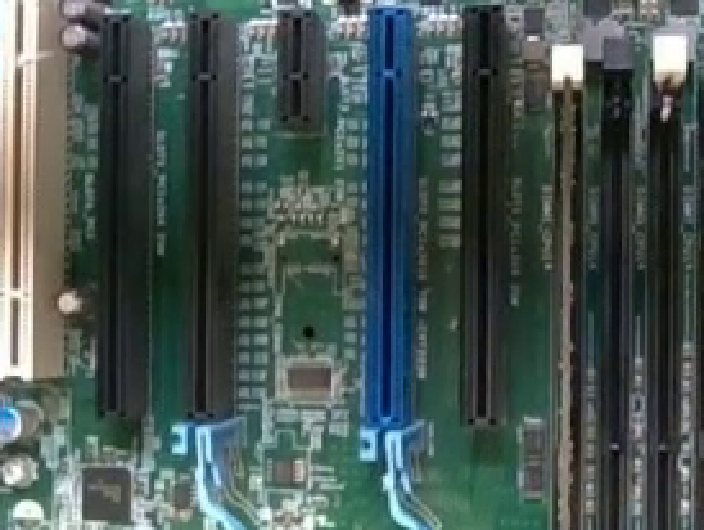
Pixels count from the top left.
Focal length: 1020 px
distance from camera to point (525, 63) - 8.7 inches
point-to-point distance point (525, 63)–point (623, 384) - 2.9 inches
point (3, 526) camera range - 9.6 inches
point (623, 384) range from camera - 8.3 inches
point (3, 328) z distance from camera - 9.1 inches
